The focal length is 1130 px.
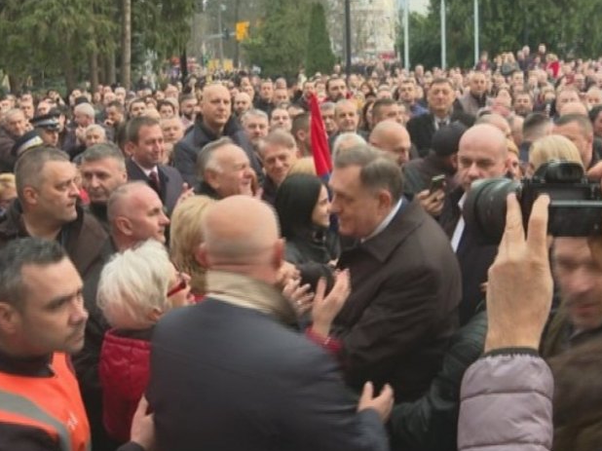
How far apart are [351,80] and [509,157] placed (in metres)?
18.9

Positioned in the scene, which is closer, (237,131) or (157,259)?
(157,259)

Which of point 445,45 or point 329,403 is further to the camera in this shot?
point 445,45

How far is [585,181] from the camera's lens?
2501 mm

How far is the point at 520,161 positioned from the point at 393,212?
418 centimetres

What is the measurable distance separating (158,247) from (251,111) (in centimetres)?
743

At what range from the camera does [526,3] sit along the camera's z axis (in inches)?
2050

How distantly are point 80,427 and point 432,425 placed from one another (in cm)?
120

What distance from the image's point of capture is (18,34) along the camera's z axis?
3297 cm

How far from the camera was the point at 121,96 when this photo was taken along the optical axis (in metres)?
20.6

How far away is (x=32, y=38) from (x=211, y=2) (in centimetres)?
3619

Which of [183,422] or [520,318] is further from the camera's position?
[183,422]

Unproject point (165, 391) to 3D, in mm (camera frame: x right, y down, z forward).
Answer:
(-359, 438, 2982)

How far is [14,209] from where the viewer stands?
602 centimetres

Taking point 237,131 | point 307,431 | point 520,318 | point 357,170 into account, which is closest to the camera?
point 520,318

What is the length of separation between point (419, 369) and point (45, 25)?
1159 inches

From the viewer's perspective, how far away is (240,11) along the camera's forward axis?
225ft

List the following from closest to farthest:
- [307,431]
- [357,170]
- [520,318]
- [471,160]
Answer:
[520,318] → [307,431] → [357,170] → [471,160]

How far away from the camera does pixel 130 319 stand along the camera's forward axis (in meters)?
3.79

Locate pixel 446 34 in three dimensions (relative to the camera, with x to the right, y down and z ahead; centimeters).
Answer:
(681, -893, 5263)

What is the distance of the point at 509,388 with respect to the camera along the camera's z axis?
2.13m

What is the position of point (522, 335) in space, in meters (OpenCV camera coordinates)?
(0.43, 0.21, 2.19)

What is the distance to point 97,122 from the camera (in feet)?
53.8
